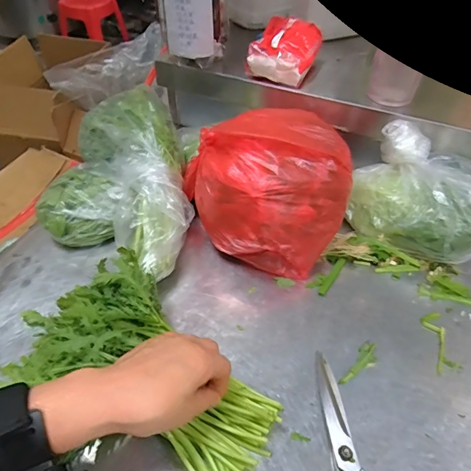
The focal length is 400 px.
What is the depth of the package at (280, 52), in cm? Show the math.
Edges: (249, 43), (313, 62)
Physical size ≈ 9.9 cm
Size in the image = √((313 - 249)² + (62 - 43)²) = 67 px
Depth = focal length × physical size / size in the image = 400 × 9.9 / 67 = 59.1 cm
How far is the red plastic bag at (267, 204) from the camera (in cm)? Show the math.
Edges: (271, 108), (272, 274)
Physical size ≈ 21.3 cm
Size in the image = √((272 - 271)² + (274 - 108)²) = 166 px
Depth = focal length × physical size / size in the image = 400 × 21.3 / 166 = 51.3 cm
